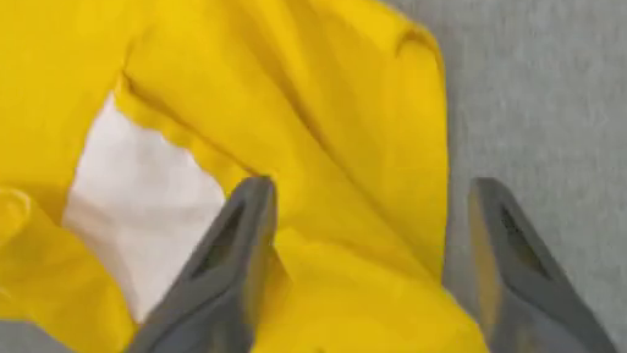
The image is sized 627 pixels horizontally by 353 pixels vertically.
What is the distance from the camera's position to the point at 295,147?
0.554ft

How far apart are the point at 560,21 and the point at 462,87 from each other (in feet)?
0.102

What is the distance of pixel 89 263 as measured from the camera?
8.32 inches

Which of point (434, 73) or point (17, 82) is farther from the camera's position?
point (17, 82)

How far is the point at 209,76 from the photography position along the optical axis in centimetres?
18.2

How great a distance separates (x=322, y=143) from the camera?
17.2 centimetres

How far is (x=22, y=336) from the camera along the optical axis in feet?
0.842

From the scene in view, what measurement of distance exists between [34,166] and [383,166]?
0.414 feet

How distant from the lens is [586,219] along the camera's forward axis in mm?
151

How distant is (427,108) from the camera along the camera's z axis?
0.536 feet

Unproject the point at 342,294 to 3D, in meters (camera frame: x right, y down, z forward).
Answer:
(0.008, 0.032, 0.167)

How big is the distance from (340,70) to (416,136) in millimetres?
30

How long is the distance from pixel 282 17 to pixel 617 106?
0.095 metres

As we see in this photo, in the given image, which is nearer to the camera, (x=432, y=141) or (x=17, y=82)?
(x=432, y=141)

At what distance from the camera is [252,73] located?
6.91 inches

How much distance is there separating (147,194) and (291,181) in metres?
0.055

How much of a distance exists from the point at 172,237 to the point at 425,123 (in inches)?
3.42

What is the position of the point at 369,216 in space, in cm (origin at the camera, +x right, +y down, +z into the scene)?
(1.5, 1.1, 16.5)

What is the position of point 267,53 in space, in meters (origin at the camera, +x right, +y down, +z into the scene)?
(-0.014, -0.036, 0.178)

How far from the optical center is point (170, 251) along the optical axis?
7.76 inches
